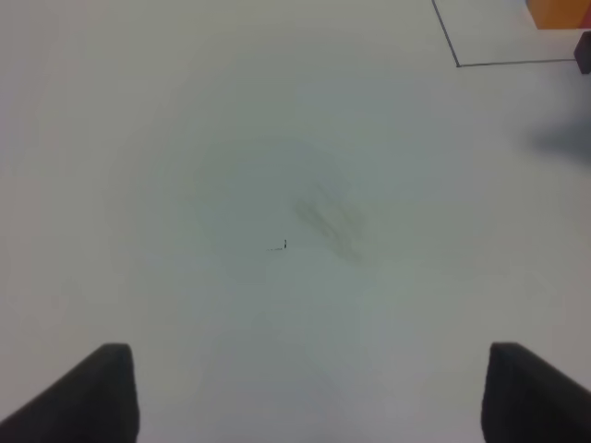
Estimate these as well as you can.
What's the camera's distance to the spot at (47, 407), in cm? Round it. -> 9 centimetres.
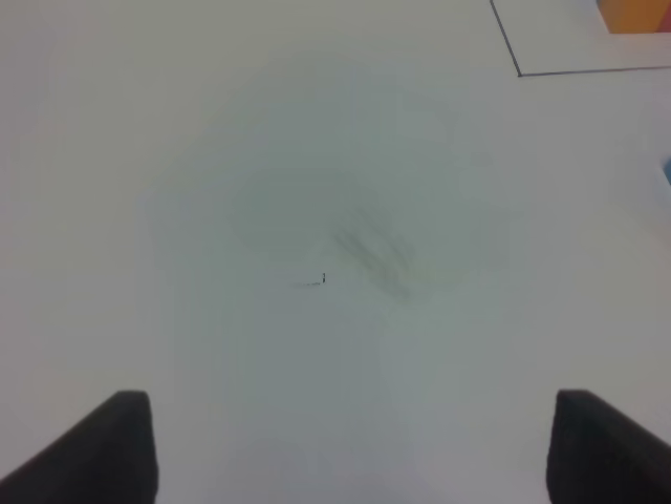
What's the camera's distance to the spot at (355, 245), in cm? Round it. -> 33 centimetres.
